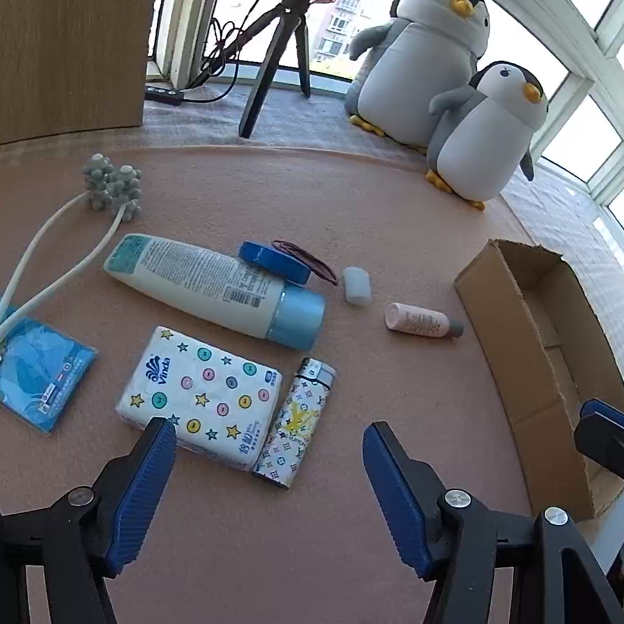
(1) Find the depth of the star-patterned tissue pack.
Solution: The camera is 0.178 m from the star-patterned tissue pack.
(2) Find the depth of the small pink bottle.
Solution: The camera is 0.262 m from the small pink bottle.
(3) Find the depth of the patterned lighter.
Solution: The camera is 0.201 m from the patterned lighter.
(4) Find the depth of the small white cap.
Solution: The camera is 0.270 m from the small white cap.
(5) Find the depth of the blue lid.
Solution: The camera is 0.224 m from the blue lid.
(6) Find the depth of the blue packet.
Solution: The camera is 0.177 m from the blue packet.
(7) Check whether the star-patterned tissue pack measures more than 0.04 m from side to side. (Y/N)
Solution: Y.
